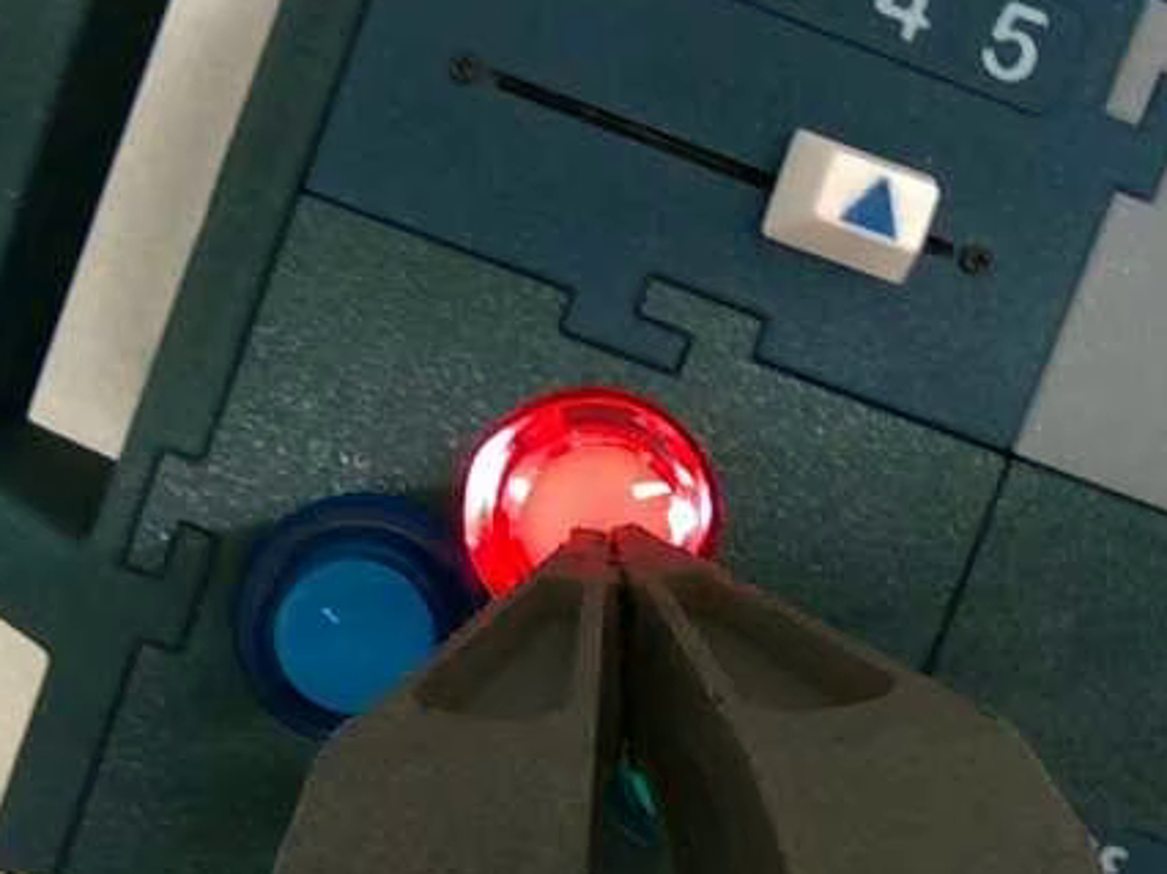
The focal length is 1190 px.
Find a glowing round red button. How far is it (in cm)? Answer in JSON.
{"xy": [590, 489], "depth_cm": 14.8}
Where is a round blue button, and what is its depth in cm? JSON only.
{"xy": [352, 626], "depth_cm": 14.6}
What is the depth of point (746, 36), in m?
0.15
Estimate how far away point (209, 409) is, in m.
0.15
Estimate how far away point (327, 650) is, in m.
0.15
